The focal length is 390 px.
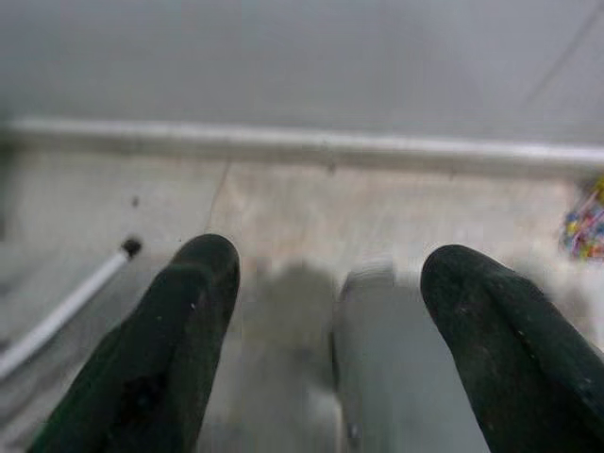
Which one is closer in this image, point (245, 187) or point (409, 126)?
point (409, 126)

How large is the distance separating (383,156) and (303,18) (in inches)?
10.67

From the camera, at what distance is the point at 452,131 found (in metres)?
0.521

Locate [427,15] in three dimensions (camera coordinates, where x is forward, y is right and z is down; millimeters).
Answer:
(338, 108, -188)

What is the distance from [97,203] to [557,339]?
0.704 meters

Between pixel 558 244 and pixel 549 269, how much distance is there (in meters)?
0.042

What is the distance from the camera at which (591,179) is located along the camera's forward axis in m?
0.589

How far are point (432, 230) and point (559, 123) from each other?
219mm

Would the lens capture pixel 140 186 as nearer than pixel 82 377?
No

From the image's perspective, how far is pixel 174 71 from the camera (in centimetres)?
44.6

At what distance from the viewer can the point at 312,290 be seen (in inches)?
23.32

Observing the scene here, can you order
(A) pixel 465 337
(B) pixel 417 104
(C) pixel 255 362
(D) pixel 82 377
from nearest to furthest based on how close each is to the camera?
1. (D) pixel 82 377
2. (A) pixel 465 337
3. (B) pixel 417 104
4. (C) pixel 255 362

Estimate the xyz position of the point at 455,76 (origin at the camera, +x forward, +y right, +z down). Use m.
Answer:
(0.413, 0.161, -0.163)

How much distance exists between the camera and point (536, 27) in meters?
0.342

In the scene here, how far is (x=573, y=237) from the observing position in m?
0.585

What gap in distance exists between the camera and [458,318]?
3.35 inches

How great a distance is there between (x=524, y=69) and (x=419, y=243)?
282 mm

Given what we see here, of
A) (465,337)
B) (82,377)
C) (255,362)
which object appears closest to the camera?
(82,377)

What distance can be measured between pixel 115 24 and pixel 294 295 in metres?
0.412

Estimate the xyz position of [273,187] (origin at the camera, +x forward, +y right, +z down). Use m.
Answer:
(0.632, -0.054, -0.066)

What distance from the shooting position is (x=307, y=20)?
1.167ft

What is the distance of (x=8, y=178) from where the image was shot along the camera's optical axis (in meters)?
0.688

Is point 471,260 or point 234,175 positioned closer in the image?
point 471,260
